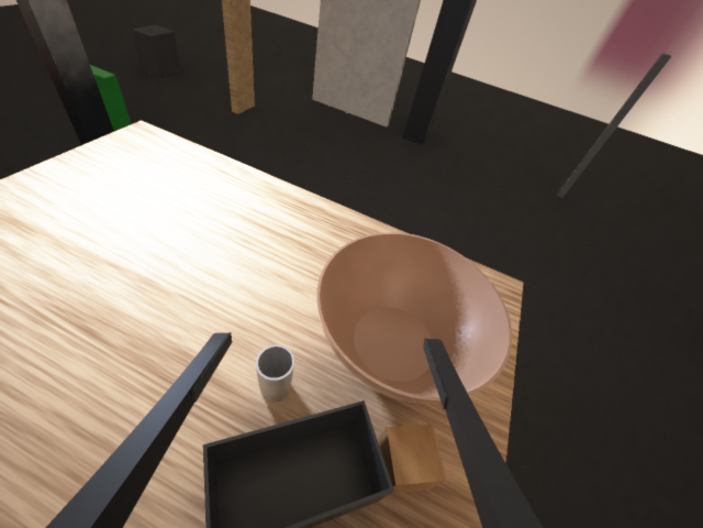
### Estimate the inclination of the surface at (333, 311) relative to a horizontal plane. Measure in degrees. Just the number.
57

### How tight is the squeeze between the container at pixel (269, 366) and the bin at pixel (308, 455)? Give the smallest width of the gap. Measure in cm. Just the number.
4.2

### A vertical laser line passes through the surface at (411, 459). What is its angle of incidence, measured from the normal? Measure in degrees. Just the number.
0

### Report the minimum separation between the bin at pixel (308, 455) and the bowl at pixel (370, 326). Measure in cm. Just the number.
1.5

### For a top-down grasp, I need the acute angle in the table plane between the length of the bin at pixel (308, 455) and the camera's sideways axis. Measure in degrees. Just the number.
18

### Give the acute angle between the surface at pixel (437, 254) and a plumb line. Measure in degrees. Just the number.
15

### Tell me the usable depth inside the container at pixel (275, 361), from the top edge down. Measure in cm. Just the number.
6.8

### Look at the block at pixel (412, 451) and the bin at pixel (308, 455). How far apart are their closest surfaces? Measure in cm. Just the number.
0.8

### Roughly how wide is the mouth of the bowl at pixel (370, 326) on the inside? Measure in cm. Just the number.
23.4

